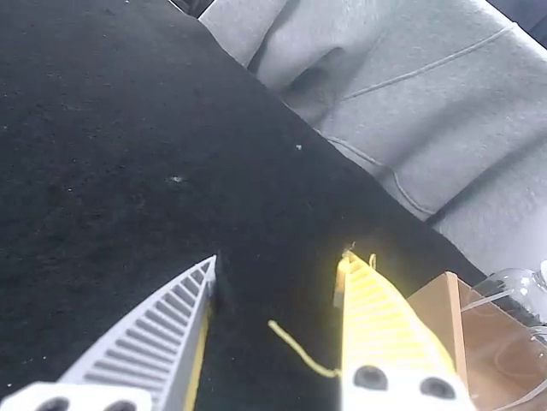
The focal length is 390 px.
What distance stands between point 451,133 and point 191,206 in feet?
1.607

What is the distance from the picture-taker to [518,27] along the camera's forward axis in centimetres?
45.0

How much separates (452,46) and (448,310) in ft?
1.311

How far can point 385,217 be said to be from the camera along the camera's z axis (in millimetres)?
435

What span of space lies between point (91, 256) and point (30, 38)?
217mm

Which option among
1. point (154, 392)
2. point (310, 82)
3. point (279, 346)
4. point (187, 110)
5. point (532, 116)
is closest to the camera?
point (154, 392)

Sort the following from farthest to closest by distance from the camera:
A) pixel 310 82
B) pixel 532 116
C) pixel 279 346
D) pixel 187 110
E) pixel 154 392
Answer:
pixel 310 82 > pixel 532 116 > pixel 187 110 > pixel 279 346 > pixel 154 392

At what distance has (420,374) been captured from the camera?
0.266ft

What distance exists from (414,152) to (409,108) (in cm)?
7.7

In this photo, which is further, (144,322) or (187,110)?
(187,110)

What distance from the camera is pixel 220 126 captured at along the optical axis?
384 mm

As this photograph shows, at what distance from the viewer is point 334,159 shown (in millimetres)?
468

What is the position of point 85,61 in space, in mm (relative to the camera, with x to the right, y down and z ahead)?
(-157, -122, 341)

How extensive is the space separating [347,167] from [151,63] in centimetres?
24.8

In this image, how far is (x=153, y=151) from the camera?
309mm

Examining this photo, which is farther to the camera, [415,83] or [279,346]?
[415,83]

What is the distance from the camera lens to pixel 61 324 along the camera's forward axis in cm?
19.4

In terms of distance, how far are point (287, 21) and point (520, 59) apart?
0.359 m

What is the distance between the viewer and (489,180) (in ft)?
2.082

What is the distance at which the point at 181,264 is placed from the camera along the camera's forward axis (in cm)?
25.2

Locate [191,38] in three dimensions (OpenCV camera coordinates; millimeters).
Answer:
(-92, -204, 487)

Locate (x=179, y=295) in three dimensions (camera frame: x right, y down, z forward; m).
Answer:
(-0.023, 0.025, 0.103)

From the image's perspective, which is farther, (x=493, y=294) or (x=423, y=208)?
(x=423, y=208)
